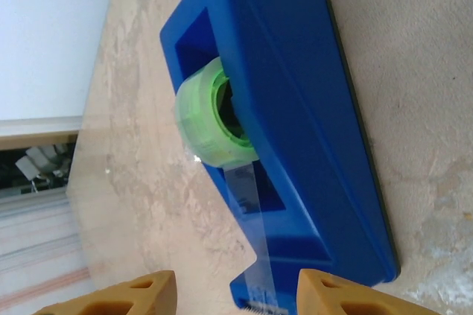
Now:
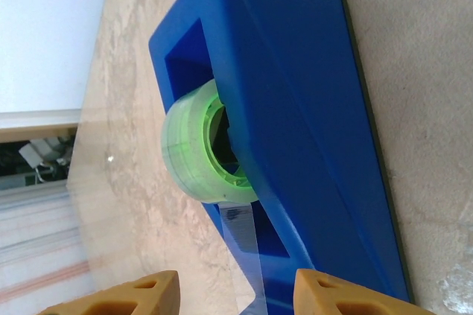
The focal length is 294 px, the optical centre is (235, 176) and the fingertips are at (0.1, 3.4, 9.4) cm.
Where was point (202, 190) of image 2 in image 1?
[211, 150]
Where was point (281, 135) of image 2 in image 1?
[276, 101]
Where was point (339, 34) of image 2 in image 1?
[322, 22]
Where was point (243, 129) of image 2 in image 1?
[245, 95]
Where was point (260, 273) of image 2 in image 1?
[263, 231]
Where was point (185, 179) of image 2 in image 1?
[196, 144]
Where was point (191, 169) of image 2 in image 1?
[202, 133]
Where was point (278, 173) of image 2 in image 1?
[275, 132]
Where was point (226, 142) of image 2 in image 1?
[230, 109]
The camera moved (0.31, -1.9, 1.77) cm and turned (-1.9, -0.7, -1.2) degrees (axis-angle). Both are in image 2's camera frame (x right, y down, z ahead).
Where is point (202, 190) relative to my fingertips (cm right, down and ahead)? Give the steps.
Match in image 1: (211, 150)
Lens distortion: small
Corrected for the turn = (211, 150) rotated by (1.9, 0.7, 1.2) degrees = (215, 140)
Shift in y = 140 - 190 = -50 px
Pixels from centre = 140 - 176 = -36 px
Depth = (focal length × move down - pixels from centre × move ahead) / shift = (294 × (-1.9) - (-36) × 1.77) / (-50) = (-558.6 - (-63.72)) / (-50) = -494.88 / (-50) = 9.9 cm
Right of the camera = (x - centre x) × depth / focal length = (202 - 235) × 9.9 / 294 = -1.1 cm
Down from the camera = (y - centre y) × depth / focal length = (190 - 176) × 9.9 / 294 = 0.5 cm
From the fingertips = (right, down, depth) - fingertips = (-1.1, 0.5, 9.9) - (0.1, 3.4, 9.4) = (-1.2, -2.9, 0.5) cm
Is that point where the fingertips would close? no
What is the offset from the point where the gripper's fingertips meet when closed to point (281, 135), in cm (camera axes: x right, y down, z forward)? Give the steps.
Match in image 1: (276, 101)
Lens distortion: small
Corrected for the turn = (276, 101) rotated by (1.9, 0.7, 1.2) degrees = (282, 91)
Shift in y = 91 - 135 = -44 px
Pixels from centre = 91 - 176 = -85 px
Depth = (focal length × move down - pixels from centre × move ahead) / shift = (294 × (-1.9) - (-85) × 1.77) / (-44) = (-558.6 - (-150.45)) / (-44) = -408.15 / (-44) = 9.3 cm
Right of the camera = (x - centre x) × depth / focal length = (281 - 235) × 9.3 / 294 = 1.5 cm
Down from the camera = (y - centre y) × depth / focal length = (135 - 176) × 9.3 / 294 = -1.3 cm
From the fingertips = (right, down, depth) - fingertips = (1.5, -1.3, 9.3) - (0.1, 3.4, 9.4) = (1.4, -4.7, -0.1) cm
Is that point where the fingertips would close? no
